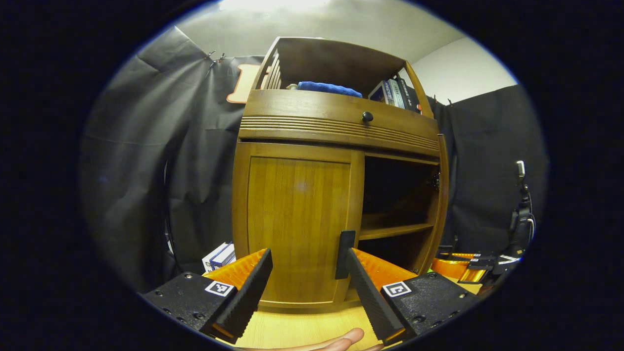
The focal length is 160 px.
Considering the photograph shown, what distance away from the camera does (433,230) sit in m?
0.335

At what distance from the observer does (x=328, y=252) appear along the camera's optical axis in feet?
0.980

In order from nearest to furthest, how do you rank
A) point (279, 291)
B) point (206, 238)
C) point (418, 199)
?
point (279, 291)
point (418, 199)
point (206, 238)

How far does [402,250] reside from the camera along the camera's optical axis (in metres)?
0.472

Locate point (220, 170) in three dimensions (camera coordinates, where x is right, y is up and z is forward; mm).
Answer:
(-414, 27, 632)

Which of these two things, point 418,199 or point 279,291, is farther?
point 418,199

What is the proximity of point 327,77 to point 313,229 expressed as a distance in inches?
30.30

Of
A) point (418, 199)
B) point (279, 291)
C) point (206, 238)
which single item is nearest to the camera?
point (279, 291)

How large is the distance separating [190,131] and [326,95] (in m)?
0.615

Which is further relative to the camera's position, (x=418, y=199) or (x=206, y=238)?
(x=206, y=238)

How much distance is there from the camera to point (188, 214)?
51.3 centimetres

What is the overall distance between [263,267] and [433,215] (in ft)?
1.533

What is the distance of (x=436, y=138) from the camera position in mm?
348

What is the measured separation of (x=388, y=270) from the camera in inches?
3.65

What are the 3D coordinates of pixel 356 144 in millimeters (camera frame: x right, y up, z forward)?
(93, 73, 318)

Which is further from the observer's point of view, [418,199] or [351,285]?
[418,199]

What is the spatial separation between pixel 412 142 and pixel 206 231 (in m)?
0.890

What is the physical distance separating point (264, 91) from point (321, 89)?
0.459 feet

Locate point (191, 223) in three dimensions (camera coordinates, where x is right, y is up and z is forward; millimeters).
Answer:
(-534, -235, 520)

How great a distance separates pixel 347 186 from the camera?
0.314 metres

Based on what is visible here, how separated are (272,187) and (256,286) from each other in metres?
0.224

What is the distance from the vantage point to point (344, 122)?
1.054 ft

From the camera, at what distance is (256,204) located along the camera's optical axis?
0.287 metres
